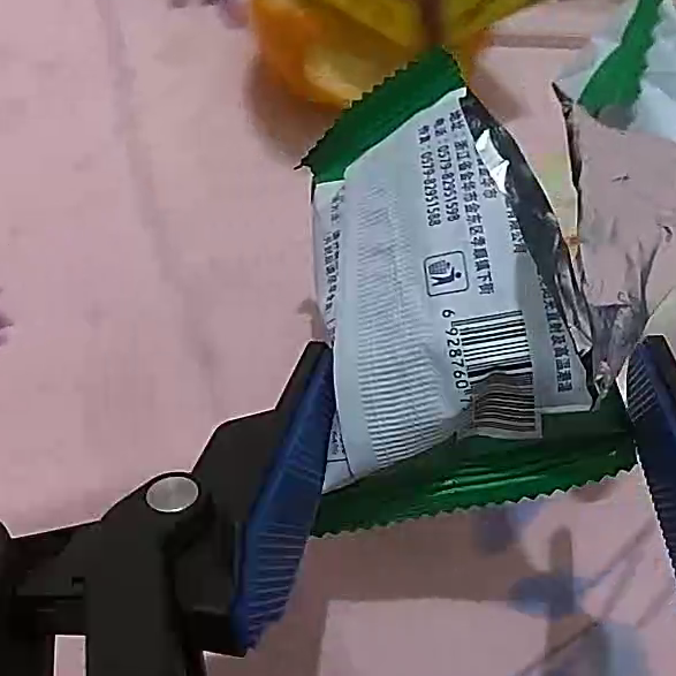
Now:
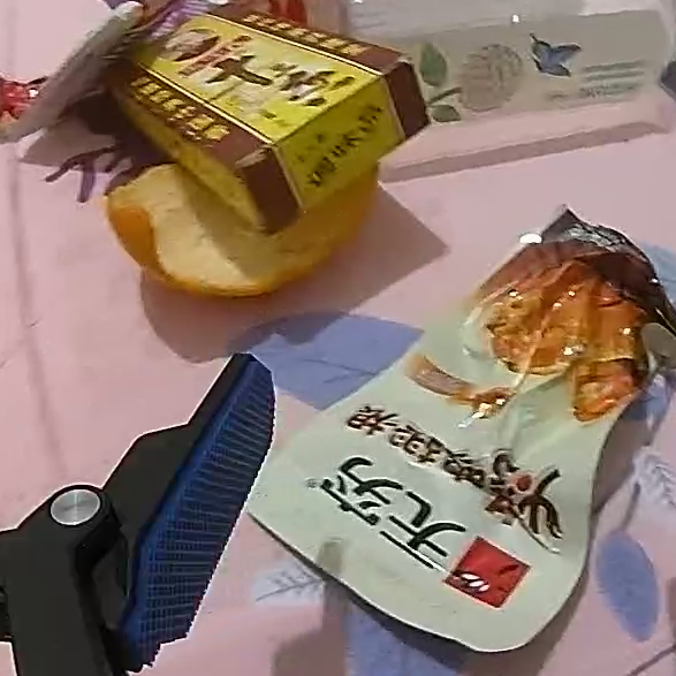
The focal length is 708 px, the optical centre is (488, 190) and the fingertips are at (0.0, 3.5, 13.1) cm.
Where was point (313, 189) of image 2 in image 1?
[459, 28]
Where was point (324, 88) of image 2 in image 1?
out of view
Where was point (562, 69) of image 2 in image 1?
out of view
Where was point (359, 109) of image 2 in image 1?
out of view
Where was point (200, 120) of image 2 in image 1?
out of view
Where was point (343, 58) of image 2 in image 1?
out of view
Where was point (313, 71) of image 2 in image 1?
out of view
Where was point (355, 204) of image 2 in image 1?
[469, 52]
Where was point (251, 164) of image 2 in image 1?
out of view
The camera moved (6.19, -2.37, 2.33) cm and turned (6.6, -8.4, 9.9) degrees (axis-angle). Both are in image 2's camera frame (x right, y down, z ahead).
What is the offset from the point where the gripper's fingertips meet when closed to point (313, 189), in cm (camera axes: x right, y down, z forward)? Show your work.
Same point in image 1: (459, 28)
Lens distortion: small
Corrected for the turn = (459, 28) rotated by (-6.6, 8.4, -9.9) degrees = (542, 110)
Parallax in x = 542 - 313 = 229 px
Pixels from centre = 542 - 488 = 54 px
Depth = (focal length * move right - pixels from centre * move ahead) / parallax = (708 * 6.19 - 54 * 2.33) / 229 = (4382.52 - 125.82) / 229 = 4256.7 / 229 = 18.6 cm
Right of the camera = (x - centre x) * depth / focal length = (313 - 488) * 18.6 / 708 = -4.6 cm
Down from the camera = (y - centre y) * depth / focal length = (189 - 190) * 18.6 / 708 = 0.0 cm
From the fingertips = (right, down, depth) - fingertips = (-4.6, 0.0, 18.6) - (0.0, 3.5, 13.1) = (-4.6, -3.5, 5.5) cm
Between the fingers? no
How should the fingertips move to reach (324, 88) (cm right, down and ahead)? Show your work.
Same point in image 1: out of view, so can't triangulate
Depth: about 18.5 cm
Right of the camera = (x - centre x) * depth / focal length = (324 - 488) * 18.5 / 708 = -4.3 cm
Down from the camera = (y - centre y) * depth / focal length = (88 - 190) * 18.5 / 708 = -2.7 cm
From the fingertips = (right, down, depth) - fingertips = (-4.3, -2.7, 18.5) - (0.0, 3.5, 13.1) = (-4.3, -6.2, 5.4) cm
Between the fingers? no
